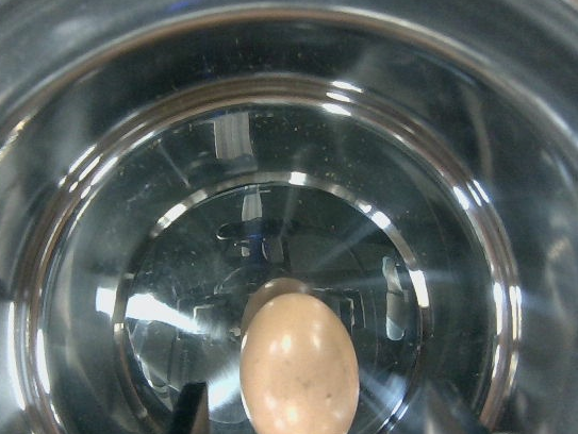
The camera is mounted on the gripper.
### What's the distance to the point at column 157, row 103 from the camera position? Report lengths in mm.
170 mm

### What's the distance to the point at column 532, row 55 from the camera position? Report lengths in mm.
133 mm

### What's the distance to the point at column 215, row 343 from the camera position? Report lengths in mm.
205 mm

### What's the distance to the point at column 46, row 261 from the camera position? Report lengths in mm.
174 mm

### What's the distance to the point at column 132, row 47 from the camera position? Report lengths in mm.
135 mm

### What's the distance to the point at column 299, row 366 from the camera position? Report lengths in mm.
170 mm

